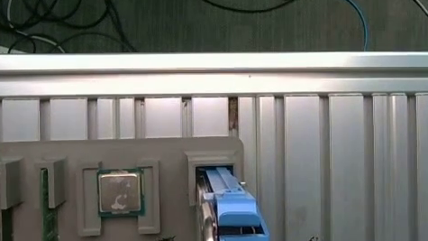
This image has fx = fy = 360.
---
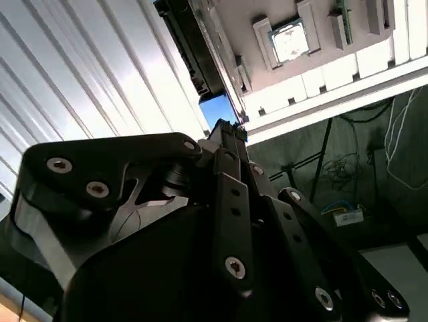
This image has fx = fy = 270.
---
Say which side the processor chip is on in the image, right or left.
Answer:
right
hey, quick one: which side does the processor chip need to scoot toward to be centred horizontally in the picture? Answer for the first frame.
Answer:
right
